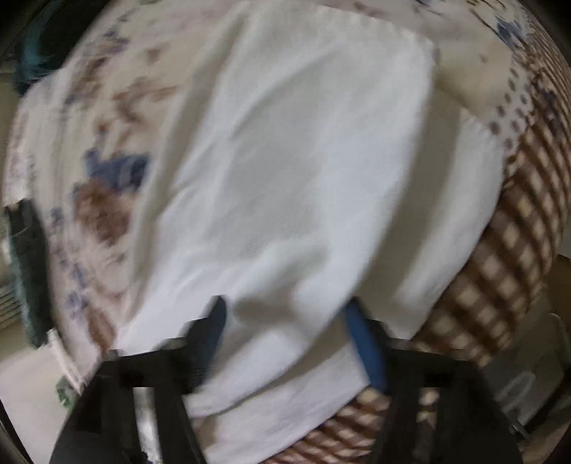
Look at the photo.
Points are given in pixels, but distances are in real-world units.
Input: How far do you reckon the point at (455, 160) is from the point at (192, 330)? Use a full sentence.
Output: Going straight from the point at (455, 160) to the point at (192, 330) covers 15.6 cm.
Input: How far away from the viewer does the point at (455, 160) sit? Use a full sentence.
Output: The range from the camera to the point at (455, 160) is 9.2 cm.
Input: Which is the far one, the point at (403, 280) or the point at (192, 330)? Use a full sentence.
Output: Of the point at (403, 280) and the point at (192, 330), the one sitting further away is the point at (403, 280).
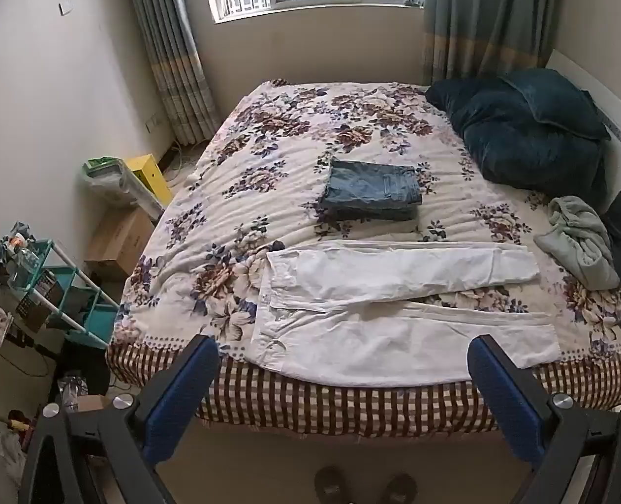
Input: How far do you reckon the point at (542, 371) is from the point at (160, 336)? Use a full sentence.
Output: Going straight from the point at (542, 371) to the point at (160, 336) covers 94.6 cm.
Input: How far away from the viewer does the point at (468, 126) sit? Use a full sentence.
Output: The range from the camera to the point at (468, 126) is 96.1 cm.
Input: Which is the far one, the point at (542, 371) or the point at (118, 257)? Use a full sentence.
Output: Of the point at (542, 371) and the point at (118, 257), the one sitting further away is the point at (118, 257).
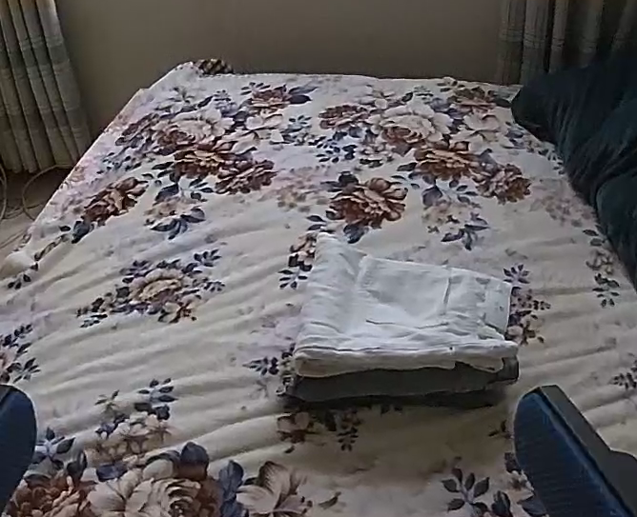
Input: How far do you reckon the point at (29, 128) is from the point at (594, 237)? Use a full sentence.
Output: Going straight from the point at (29, 128) to the point at (594, 237) covers 175.2 cm.
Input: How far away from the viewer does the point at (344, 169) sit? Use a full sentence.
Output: The range from the camera to the point at (344, 169) is 113.2 cm.
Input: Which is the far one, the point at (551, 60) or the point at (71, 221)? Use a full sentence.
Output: Of the point at (551, 60) and the point at (71, 221), the one sitting further away is the point at (551, 60).
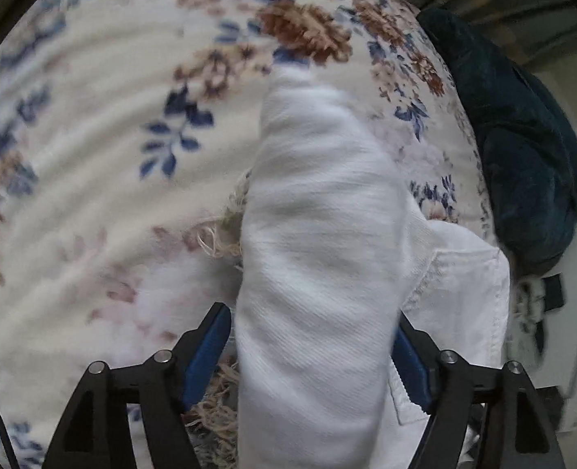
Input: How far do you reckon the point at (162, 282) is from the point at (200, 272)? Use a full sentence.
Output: Going straight from the point at (162, 282) to the point at (200, 272) covers 2.9 cm.
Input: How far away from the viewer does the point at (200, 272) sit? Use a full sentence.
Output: The range from the camera to the point at (200, 272) is 17.0 cm.
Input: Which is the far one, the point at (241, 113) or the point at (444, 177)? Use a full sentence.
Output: Of the point at (241, 113) and the point at (444, 177), the one sitting further away is the point at (444, 177).
